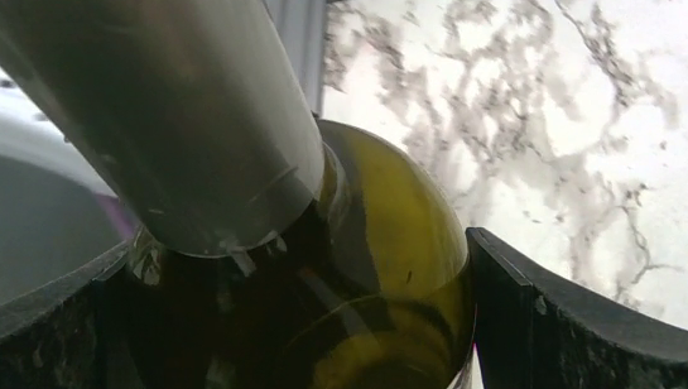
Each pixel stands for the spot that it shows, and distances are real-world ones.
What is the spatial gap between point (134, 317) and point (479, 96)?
0.353m

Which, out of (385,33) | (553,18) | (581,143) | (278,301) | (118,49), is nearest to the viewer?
(118,49)

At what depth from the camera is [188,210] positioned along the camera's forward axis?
0.085 metres

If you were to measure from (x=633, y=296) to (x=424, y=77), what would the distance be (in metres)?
0.222

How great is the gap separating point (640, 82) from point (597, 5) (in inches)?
3.27

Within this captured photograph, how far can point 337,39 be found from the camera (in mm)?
499

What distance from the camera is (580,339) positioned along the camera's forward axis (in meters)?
0.077

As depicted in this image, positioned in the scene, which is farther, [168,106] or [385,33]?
[385,33]

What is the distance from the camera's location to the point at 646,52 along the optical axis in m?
0.384

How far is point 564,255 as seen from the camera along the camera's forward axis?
0.334 m

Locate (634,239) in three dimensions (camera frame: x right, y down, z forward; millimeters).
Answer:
(171, 26, 324)

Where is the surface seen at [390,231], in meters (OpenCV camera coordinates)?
(0.009, 0.007, 0.106)

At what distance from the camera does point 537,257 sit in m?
0.339

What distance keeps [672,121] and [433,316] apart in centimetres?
32.4

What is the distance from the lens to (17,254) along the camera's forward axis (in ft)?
1.618

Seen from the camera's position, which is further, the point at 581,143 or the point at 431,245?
the point at 581,143

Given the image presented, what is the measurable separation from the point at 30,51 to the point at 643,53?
41.6cm

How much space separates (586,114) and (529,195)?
74 mm

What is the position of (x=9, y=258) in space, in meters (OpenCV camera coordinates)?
(-0.304, 0.058, 0.494)

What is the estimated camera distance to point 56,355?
8.1cm

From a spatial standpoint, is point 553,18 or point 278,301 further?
point 553,18

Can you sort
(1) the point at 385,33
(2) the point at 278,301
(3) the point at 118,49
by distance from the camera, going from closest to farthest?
(3) the point at 118,49 → (2) the point at 278,301 → (1) the point at 385,33

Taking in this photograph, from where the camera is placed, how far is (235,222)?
0.292ft
